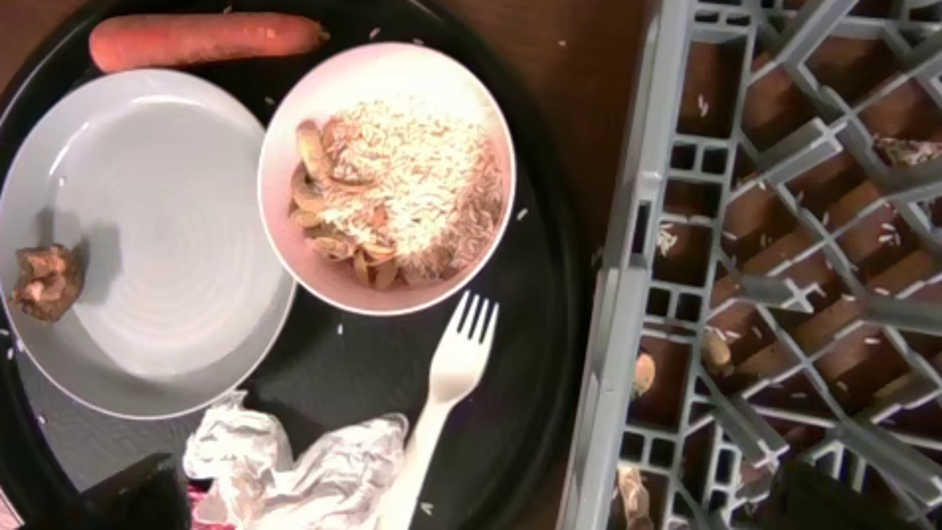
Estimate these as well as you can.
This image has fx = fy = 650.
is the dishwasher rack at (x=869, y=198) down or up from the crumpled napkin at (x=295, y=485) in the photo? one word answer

up

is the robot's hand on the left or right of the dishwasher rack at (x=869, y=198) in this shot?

left

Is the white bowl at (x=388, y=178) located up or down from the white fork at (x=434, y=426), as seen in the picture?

up

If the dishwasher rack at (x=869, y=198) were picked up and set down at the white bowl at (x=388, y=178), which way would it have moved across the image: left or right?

left

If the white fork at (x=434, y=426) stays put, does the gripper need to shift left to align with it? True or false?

True.

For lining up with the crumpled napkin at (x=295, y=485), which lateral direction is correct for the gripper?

left

